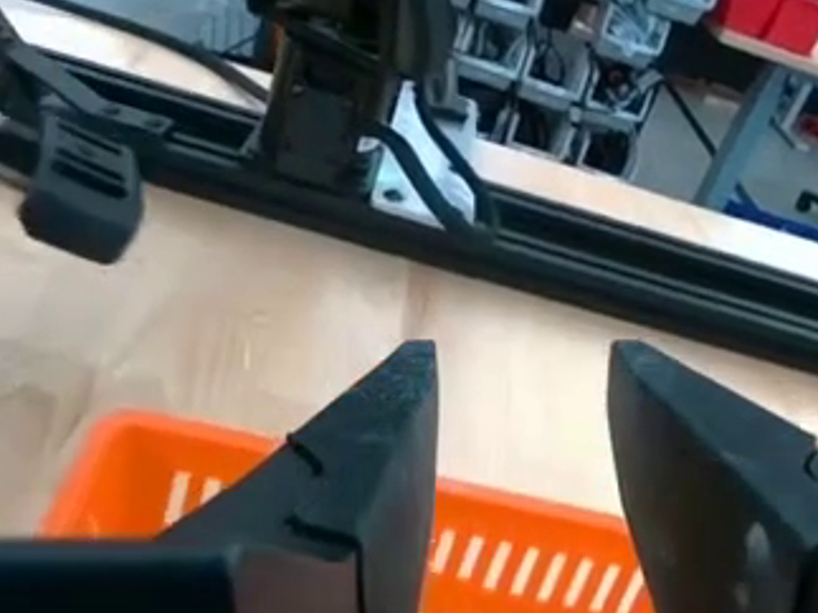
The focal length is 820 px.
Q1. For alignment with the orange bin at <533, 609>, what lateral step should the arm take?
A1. right 1.2 cm

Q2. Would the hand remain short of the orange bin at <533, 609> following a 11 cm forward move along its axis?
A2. no

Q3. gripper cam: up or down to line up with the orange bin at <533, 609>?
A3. down

